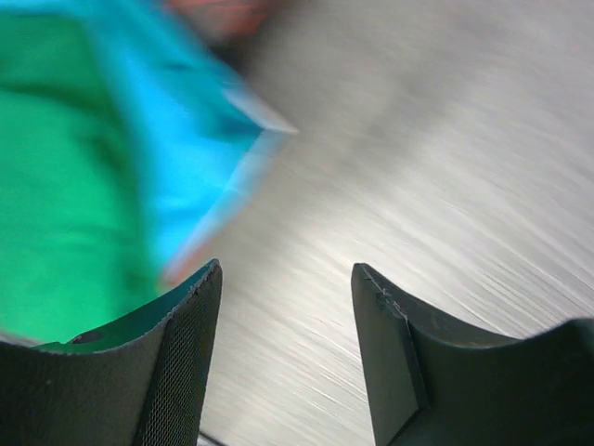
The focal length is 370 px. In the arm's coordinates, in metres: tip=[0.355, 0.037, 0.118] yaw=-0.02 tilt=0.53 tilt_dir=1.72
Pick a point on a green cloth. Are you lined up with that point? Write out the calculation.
Green cloth: at (77, 271)
Spot straight below the gripper: (306, 198)
Offset right in the image ≈ -0.136 m
Offset up in the image ≈ -0.036 m
Image right, in the arm's axes = (cos(yaw), sin(yaw)) = (cos(-0.02), sin(-0.02)) = (1.000, -0.020)
Image up, in the arm's axes = (-sin(yaw), cos(yaw)) = (0.020, 1.000)
Move = offset right × image right + offset up × image up = -0.136 × (1.000, -0.020) + (-0.036) × (0.020, 1.000) = (-0.137, -0.033) m
Goal = tip + move = (0.355, 0.037) + (-0.137, -0.033) = (0.218, 0.004) m
Distance to move = √((-0.137)² + (-0.033)²) = 0.141 m
Lined up (within 0.02 m)? 0.141 ≥ 0.02, so no
